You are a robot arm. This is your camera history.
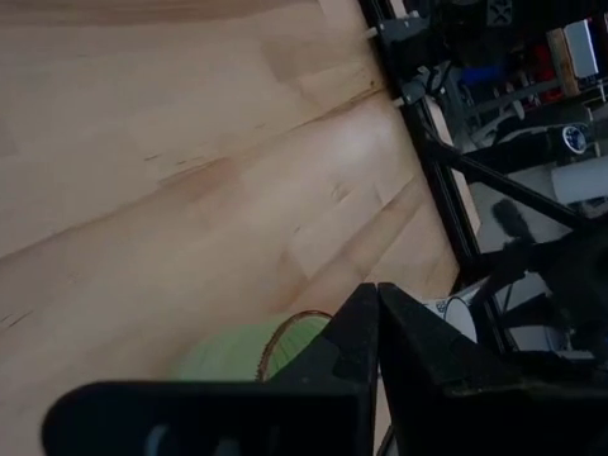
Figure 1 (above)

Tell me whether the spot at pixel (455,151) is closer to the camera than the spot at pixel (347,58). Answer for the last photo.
no
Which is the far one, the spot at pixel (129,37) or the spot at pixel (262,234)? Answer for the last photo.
the spot at pixel (262,234)
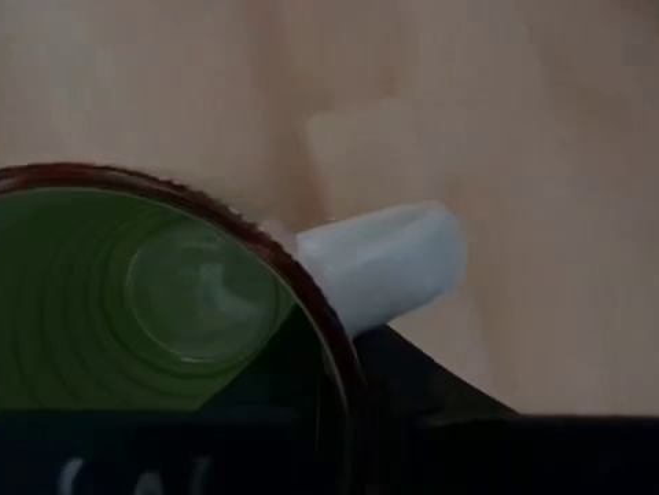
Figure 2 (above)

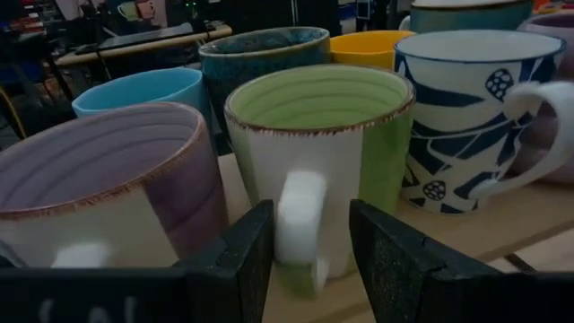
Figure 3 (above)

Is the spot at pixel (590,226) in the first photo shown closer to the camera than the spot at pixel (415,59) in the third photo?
no
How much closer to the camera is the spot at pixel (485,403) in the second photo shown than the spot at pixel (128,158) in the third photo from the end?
22.5 centimeters
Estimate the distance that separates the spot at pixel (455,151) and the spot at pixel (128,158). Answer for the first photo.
about 50.3 centimeters
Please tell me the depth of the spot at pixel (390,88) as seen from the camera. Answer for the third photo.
about 15.1 centimeters
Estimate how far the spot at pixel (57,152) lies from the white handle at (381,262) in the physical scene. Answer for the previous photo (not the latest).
about 14.9 centimeters
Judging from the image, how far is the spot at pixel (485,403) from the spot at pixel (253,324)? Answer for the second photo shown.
about 9.4 centimeters
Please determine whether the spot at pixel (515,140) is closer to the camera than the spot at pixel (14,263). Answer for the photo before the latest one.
no
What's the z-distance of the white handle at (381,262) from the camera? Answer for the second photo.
about 9.2 centimeters
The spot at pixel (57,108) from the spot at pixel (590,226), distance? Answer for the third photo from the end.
about 44.6 centimeters
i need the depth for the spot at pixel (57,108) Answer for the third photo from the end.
about 26.0 centimeters
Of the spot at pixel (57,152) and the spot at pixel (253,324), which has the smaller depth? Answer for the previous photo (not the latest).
the spot at pixel (253,324)
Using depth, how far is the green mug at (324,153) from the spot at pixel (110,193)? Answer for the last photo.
about 7.5 centimeters
